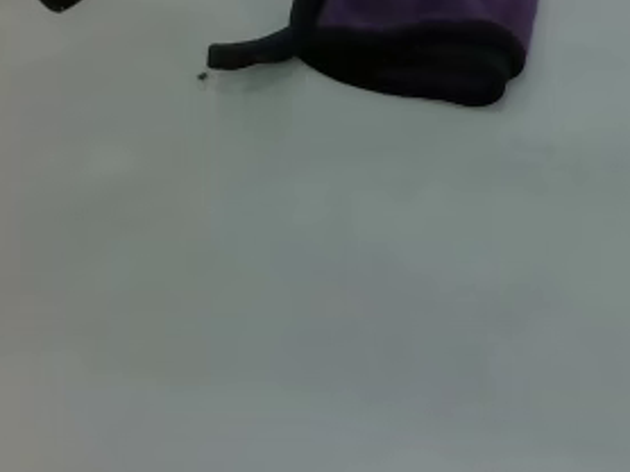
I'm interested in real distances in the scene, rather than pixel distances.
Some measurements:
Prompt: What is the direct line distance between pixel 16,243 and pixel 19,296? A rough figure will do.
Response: 2 centimetres

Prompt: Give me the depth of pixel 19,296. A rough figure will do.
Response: 54 centimetres

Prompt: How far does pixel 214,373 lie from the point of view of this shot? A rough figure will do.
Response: 52 centimetres

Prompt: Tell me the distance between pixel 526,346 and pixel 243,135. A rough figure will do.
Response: 15 centimetres

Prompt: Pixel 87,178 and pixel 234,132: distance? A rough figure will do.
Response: 6 centimetres

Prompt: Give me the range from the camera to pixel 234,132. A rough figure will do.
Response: 57 centimetres

